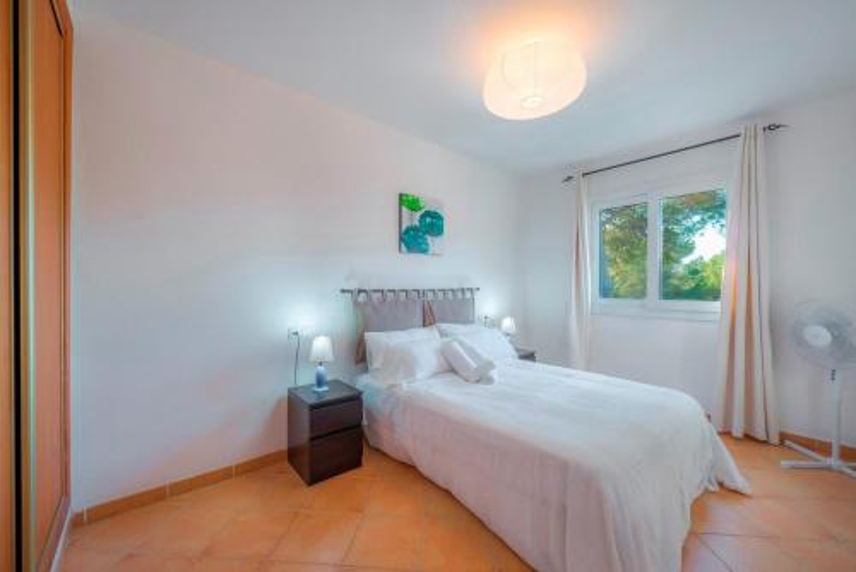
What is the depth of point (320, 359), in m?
2.31
